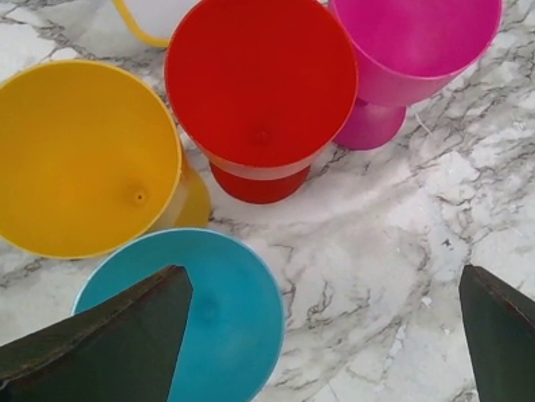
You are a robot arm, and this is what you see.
The yellow cup at <77, 170> is the target. Which way does the red cup at <258, 59> have to move in the image to reach it, right or left? -> left
To land on the yellow cup at <77, 170>, should the red cup at <258, 59> move up or down on screen? -> down
